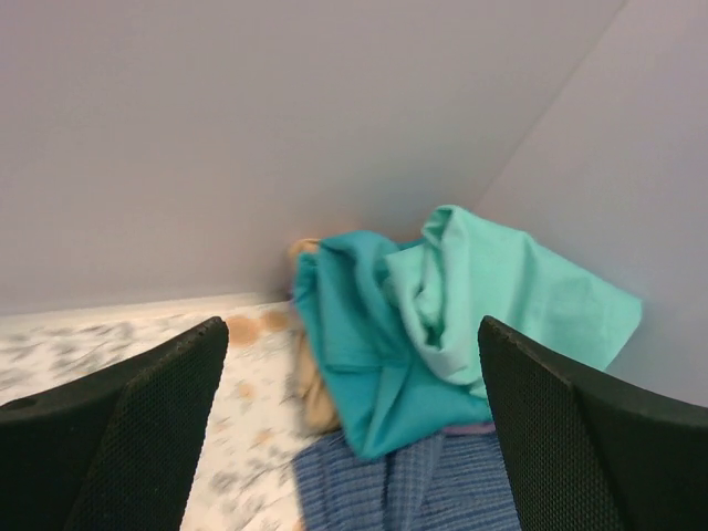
closer one (the surface at (194, 428), the surface at (349, 334))	surface at (194, 428)
line length the surface at (422, 153) to the surface at (194, 428) (centimeters)	37.4
farthest of the surface at (70, 276) and the surface at (84, 80)	surface at (70, 276)
distance between the surface at (353, 357) and the surface at (8, 294) (centimeters)	30.3
the surface at (8, 294) distance from viewpoint (centimeters)	36.9
the surface at (422, 153) depth (from camera) (centimeters)	43.7
the surface at (353, 357) distance from viewpoint (centimeters)	38.9
